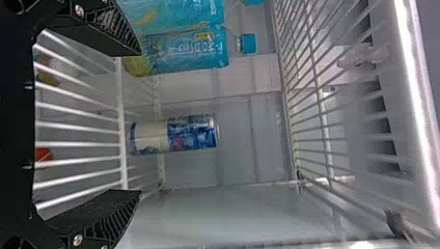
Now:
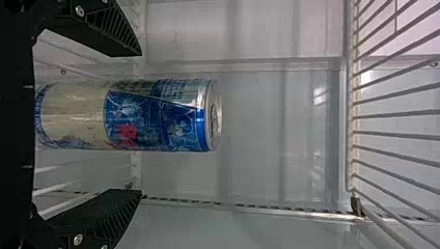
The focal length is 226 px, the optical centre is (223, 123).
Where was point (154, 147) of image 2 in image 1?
[190, 147]
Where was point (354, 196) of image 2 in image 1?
[298, 170]
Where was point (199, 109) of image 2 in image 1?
[211, 126]
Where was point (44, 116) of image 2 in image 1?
[136, 139]
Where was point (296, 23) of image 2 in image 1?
[252, 72]
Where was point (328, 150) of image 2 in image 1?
[281, 146]
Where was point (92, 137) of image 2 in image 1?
[160, 145]
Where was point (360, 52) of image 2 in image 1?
[290, 87]
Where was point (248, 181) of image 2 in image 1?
[235, 171]
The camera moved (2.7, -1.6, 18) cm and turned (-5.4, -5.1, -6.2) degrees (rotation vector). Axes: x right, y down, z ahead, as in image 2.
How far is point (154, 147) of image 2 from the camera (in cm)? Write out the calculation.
In image 1: (190, 147)
Lens distortion: small
Corrected for the turn = (190, 147) rotated by (5.4, 5.1, 6.2) degrees = (209, 123)
Shift in x = 209 - 154 = 55 px
Pixels from centre = 209 - 223 = -14 px
Depth = (focal length · move right - pixels from centre · move ahead) / shift = (226 · 2.7 - (-14) · 18) / 55 = (610.2 - (-252)) / 55 = 862.2 / 55 = 15.7 cm
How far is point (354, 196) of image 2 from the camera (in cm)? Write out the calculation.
In image 1: (298, 170)
Lens distortion: small
Corrected for the turn = (298, 170) rotated by (5.4, 5.1, 6.2) degrees = (315, 158)
Shift in x = 315 - 354 = -39 px
Pixels from centre = 315 - 223 = 92 px
Depth = (focal length · move right - pixels from centre · move ahead) / shift = (226 · 2.7 - 92 · 18) / (-39) = (610.2 - 1656) / (-39) = -1045.8 / (-39) = 26.8 cm
